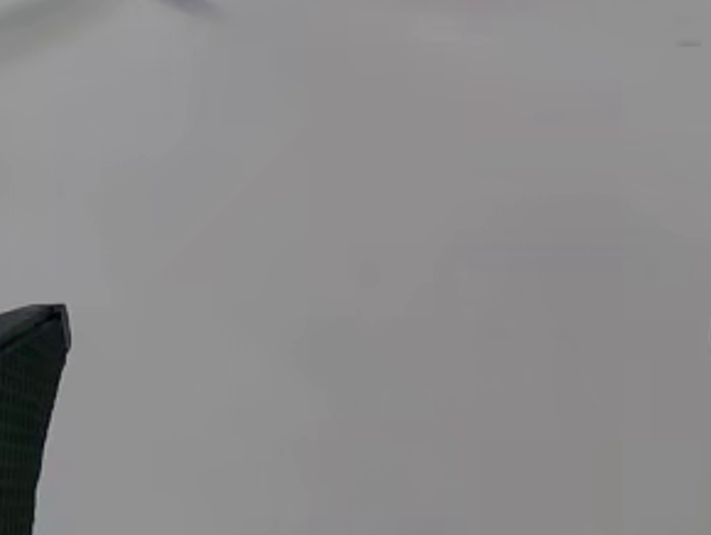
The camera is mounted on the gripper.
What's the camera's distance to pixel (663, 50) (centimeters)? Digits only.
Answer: 27.4
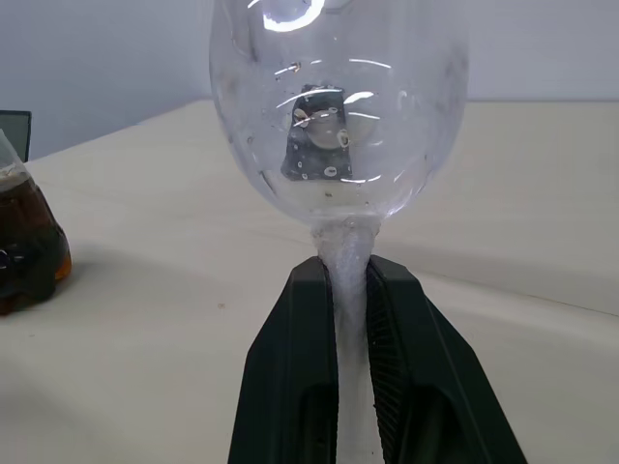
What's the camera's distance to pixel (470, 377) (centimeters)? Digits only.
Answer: 6.1
